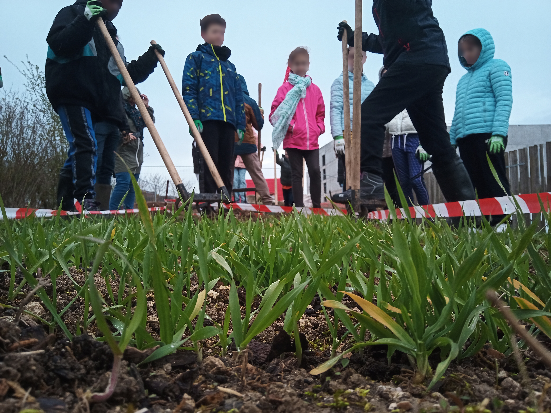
What's the camera's distance to the spot at pixel (441, 52)?
A. 4.93 m B. 2.93 m
B. 2.93 m
Is the gap between the camera and the boy standing located at (215, 100) smaller than 1.6 m?
A. Yes B. No
B. No
What distance is the spot at pixel (106, 100) from the camera at?
A. 8.80 m B. 3.40 m C. 5.47 m
B. 3.40 m
Work out which of the spot at pixel (415, 346) and the black boot located at (366, 189) is closer to the camera.
A. the black boot located at (366, 189) B. the spot at pixel (415, 346)
B. the spot at pixel (415, 346)
Range to the rubber boot located at (454, 180)?
A. 1.78 m B. 3.04 m
B. 3.04 m
Would you say the spot at pixel (200, 118) lies more than 7 m from where the camera is?
A. Yes B. No
B. No
Judging from the image, how far is the black boot located at (366, 189) from the boy standing located at (215, 100)?
A. 1.38 m B. 0.67 m C. 5.86 m D. 2.84 m
A. 1.38 m
Report the point-to-point distance between the rubber boot located at (454, 180) and the spot at pixel (441, 52).
A. 0.34 m B. 0.70 m C. 0.17 m D. 0.08 m
B. 0.70 m
